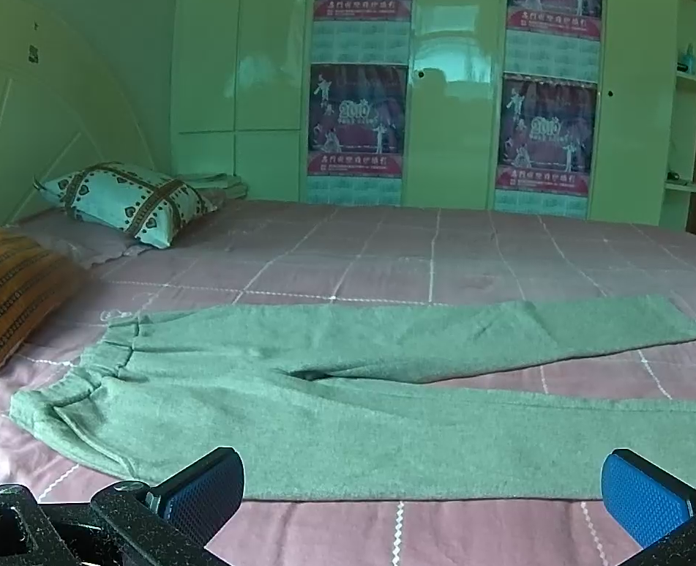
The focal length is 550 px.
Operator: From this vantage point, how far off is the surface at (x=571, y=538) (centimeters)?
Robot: 28.7 cm
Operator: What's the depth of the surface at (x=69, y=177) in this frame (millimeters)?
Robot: 1143 mm
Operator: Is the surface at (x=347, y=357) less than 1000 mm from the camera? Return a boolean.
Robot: true
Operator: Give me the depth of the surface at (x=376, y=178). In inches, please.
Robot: 85.6 in
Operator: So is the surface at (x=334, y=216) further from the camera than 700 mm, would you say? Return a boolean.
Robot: true
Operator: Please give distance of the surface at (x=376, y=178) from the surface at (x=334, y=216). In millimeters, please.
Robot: 744 mm
